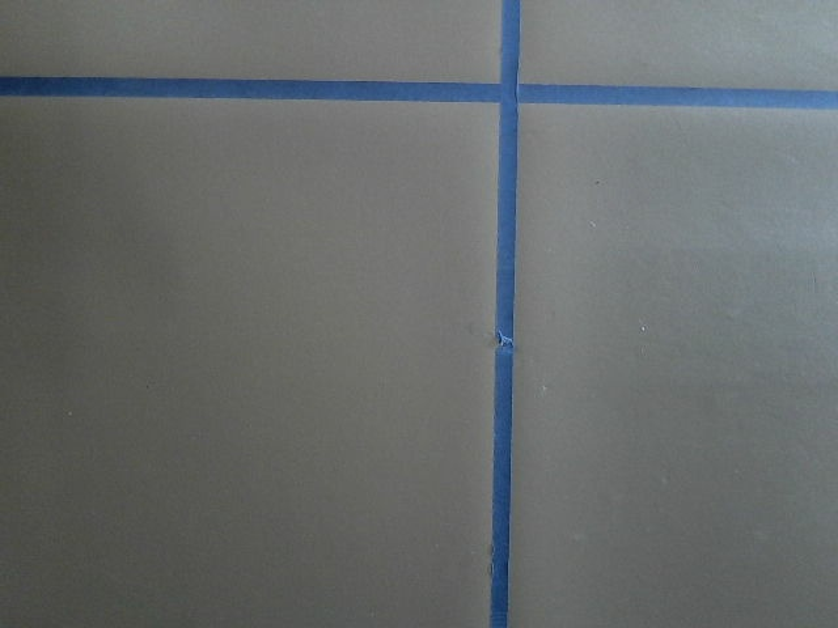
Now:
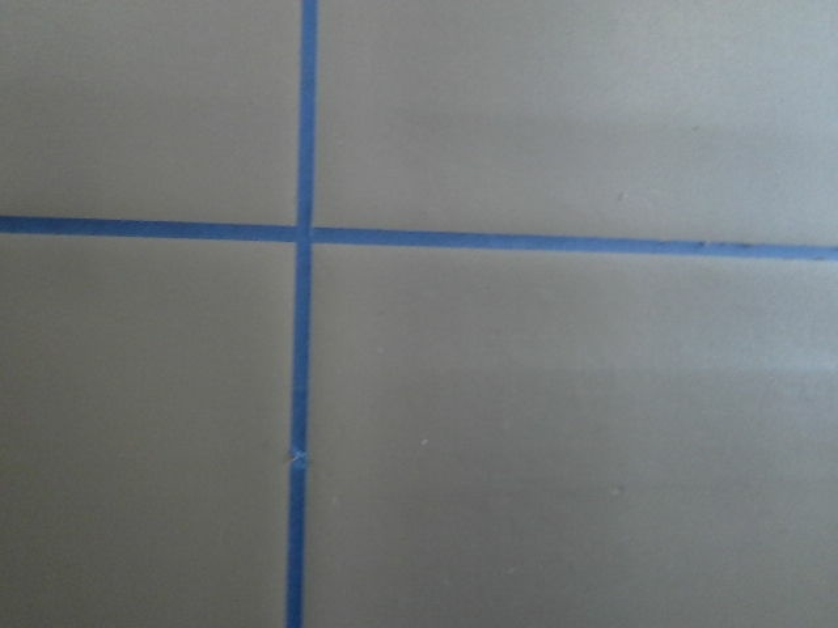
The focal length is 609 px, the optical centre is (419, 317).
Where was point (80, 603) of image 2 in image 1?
[284, 489]
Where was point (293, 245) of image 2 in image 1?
[498, 105]
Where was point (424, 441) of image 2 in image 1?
[642, 328]
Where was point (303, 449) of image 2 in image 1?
[509, 334]
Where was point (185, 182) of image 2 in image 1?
[379, 36]
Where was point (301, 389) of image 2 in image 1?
[507, 268]
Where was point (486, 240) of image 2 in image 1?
[718, 95]
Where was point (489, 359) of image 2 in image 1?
[717, 235]
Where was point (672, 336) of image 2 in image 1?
out of view
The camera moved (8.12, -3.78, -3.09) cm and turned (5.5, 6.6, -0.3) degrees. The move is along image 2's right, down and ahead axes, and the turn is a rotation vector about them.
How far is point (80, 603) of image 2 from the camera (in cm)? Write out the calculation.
In image 1: (284, 489)
Lens distortion: small
With the camera's turn undone = (284, 489) rotated by (-5.5, -6.6, 0.3) degrees = (201, 560)
Parallax in x = 201 - 80 = 121 px
Pixels from centre = 201 - 419 = -218 px
Depth = (focal length * move right - pixels from centre * move ahead) / parallax = (609 * 8.12 - (-218) * (-3.09)) / 121 = (4945.08 - 673.62) / 121 = 4271.46 / 121 = 35.3 cm
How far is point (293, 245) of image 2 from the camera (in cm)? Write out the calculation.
In image 1: (498, 105)
Lens distortion: small
With the camera's turn undone = (498, 105) rotated by (-5.5, -6.6, 0.3) degrees = (427, 170)
Parallax in x = 427 - 293 = 134 px
Pixels from centre = 427 - 419 = 8 px
Depth = (focal length * move right - pixels from centre * move ahead) / parallax = (609 * 8.12 - 8 * (-3.09)) / 134 = (4945.08 - (-24.72)) / 134 = 4969.8 / 134 = 37.1 cm
